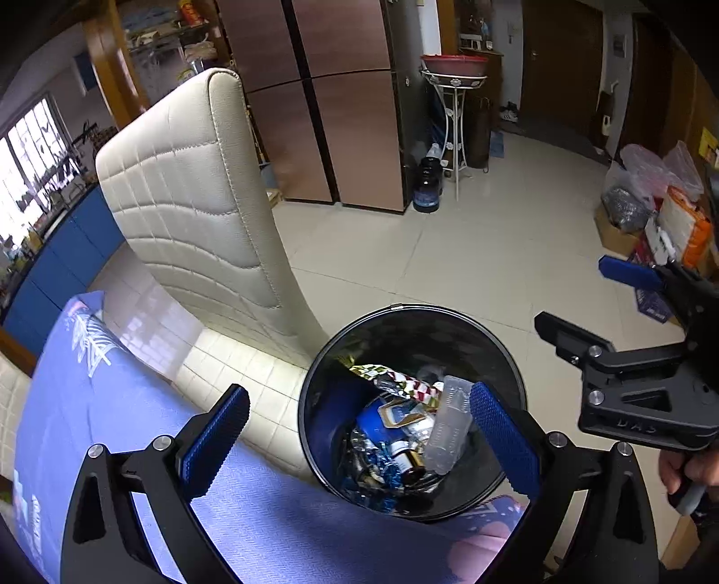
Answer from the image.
Along the camera's viewing axis, the surface at (249, 445) is 45.3cm out.
Between the black round trash bin @ (404, 309) and the cream quilted chair @ (193, 192), the object deeper in the scene is the black round trash bin.
The extra depth of the crumpled blue wrapper @ (377, 457) over the red-checked wrapper @ (404, 382) is 5.5cm.
The range from the camera to the surface at (381, 477) is 35.6cm.
From the crumpled blue wrapper @ (377, 457) to the black round trash bin @ (404, 309) it is 23.9cm.
Looking at the surface at (293, 169) and the surface at (158, 458), what sits nearer the lens is the surface at (158, 458).
Comparing how far the surface at (403, 151) and the surface at (565, 173) are from the camera, the farther is the surface at (565, 173).
